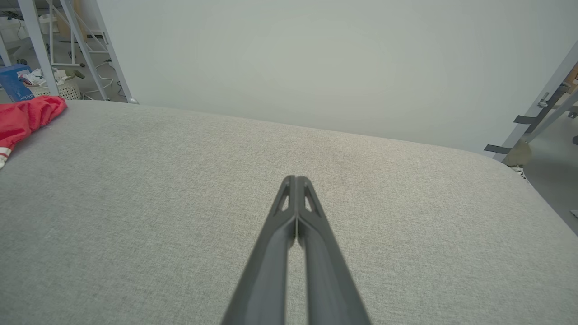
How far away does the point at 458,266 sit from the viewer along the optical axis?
23.1 cm

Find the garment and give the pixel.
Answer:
(26, 117)

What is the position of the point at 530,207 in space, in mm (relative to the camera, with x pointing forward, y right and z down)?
(323, 370, 71)

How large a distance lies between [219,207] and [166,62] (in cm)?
60.7

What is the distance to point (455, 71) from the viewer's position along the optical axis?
1.685 ft

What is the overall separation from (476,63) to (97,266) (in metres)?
0.752

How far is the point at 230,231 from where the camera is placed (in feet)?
0.798

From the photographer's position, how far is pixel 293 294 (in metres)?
0.198

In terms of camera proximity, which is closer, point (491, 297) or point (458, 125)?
point (491, 297)

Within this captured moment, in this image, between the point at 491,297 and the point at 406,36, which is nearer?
the point at 491,297

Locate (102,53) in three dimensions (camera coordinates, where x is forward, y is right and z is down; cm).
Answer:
(205.2, -176.9, -103.2)

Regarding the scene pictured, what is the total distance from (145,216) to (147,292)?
0.087 m

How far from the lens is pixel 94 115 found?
43.5 centimetres

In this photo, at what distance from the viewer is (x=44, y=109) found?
1.284 ft

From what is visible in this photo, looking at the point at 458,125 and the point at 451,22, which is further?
the point at 458,125

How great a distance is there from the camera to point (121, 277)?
20.2 centimetres

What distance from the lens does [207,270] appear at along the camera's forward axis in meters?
0.211

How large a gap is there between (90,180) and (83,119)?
0.213m
